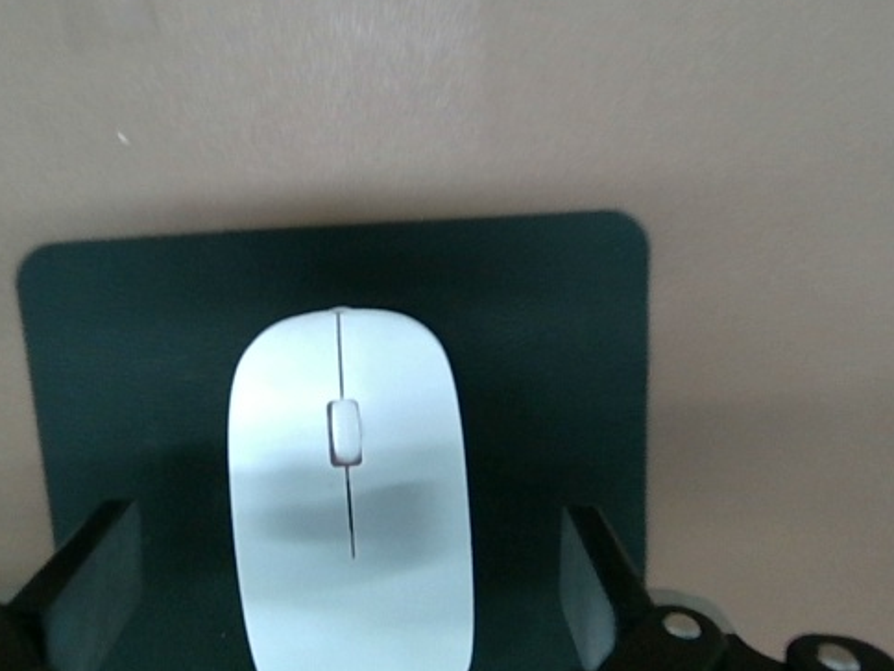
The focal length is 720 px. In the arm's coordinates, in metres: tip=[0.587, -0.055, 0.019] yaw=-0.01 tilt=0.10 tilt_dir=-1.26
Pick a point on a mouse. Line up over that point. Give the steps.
Mouse: at (346, 494)
Going straight down, the gripper lands at: (354, 487)
Gap right in the image ≈ -0.002 m
Gap up in the image ≈ -0.002 m
Image right, in the arm's axes = (cos(yaw), sin(yaw)) = (cos(-0.01), sin(-0.01)) = (1.000, -0.010)
Image up, in the arm's axes = (-sin(yaw), cos(yaw)) = (0.010, 1.000)
Move = gap right × image right + gap up × image up = -0.002 × (1.000, -0.010) + (-0.002) × (0.010, 1.000) = (-0.002, -0.002) m
Target = tip + move = (0.587, -0.055) + (-0.002, -0.002) = (0.585, -0.057) m
Length of the move = √((-0.002)² + (-0.002)²) = 0.003 m
Lined up before moving (within 0.02 m)? 0.003 < 0.02, so yes
